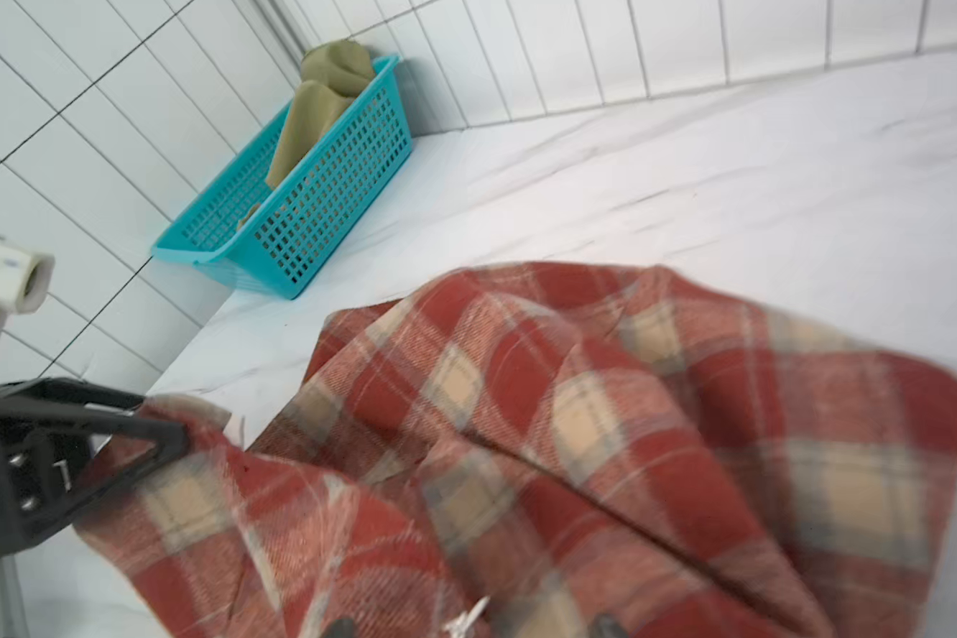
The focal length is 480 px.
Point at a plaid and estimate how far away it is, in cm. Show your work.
Pixel: (574, 442)
Edge pixels: (78, 529), (945, 529)
Apparent size = 945 - 78 = 867 px
Actual size ≈ 39.4 cm
Distance from the camera = focal length · actual size / apparent size = 480 · 39.4 / 867 = 21.8 cm
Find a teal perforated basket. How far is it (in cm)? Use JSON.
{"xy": [272, 253], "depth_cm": 54.6}
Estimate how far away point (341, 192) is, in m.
0.59
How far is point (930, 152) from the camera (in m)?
0.30
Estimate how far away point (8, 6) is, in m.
0.53
